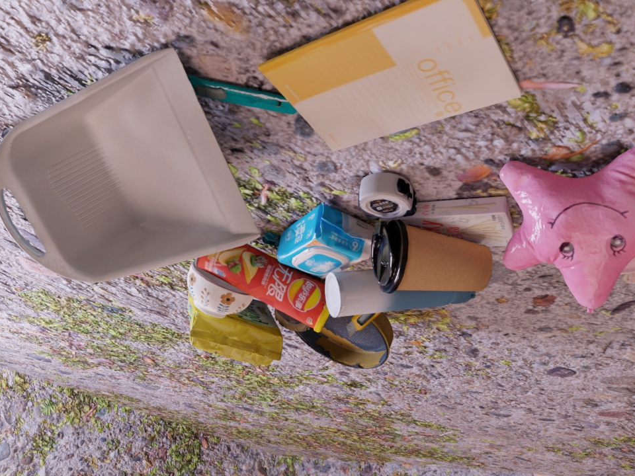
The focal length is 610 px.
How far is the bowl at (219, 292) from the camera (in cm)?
96.9
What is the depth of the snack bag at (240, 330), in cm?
108.3
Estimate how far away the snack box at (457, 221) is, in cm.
78.2
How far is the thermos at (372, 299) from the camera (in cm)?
86.7
